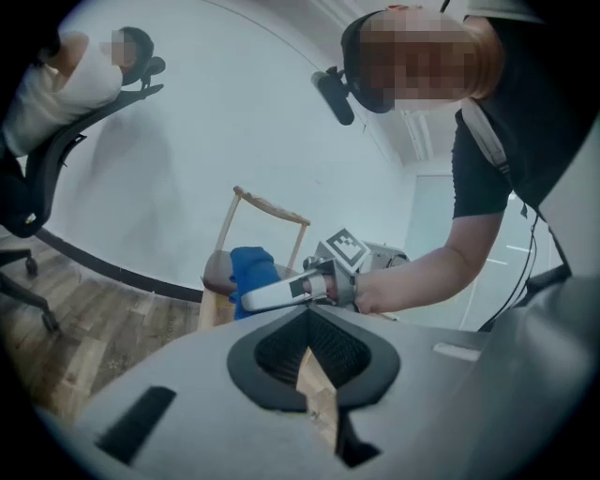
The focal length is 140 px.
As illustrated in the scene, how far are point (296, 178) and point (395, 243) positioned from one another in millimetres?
1928

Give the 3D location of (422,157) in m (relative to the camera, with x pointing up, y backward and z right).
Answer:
(1.506, -1.934, 2.198)

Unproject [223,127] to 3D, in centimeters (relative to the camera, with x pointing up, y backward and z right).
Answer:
(66.0, -64.2, -47.2)

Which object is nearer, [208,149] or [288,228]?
[208,149]

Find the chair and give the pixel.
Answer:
(225, 267)

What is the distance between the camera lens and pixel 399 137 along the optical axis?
6.749 feet

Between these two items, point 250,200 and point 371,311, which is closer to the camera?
point 371,311

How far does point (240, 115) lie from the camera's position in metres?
0.68

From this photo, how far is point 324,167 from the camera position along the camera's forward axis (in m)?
1.13

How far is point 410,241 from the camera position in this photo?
1.88 meters

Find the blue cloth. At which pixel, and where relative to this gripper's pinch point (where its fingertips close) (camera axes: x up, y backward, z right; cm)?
(253, 272), offset (0.7, -7.9, -7.8)

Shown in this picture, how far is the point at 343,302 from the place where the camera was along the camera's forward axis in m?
0.18

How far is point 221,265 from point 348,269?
0.32 m

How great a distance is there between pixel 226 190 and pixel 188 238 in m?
0.34

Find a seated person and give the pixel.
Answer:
(66, 83)

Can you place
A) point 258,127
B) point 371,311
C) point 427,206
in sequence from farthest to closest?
point 427,206 > point 258,127 > point 371,311

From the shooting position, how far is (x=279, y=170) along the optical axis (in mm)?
910

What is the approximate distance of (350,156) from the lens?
130.3cm

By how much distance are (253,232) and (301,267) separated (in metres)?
0.49

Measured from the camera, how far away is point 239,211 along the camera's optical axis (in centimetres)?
80.5
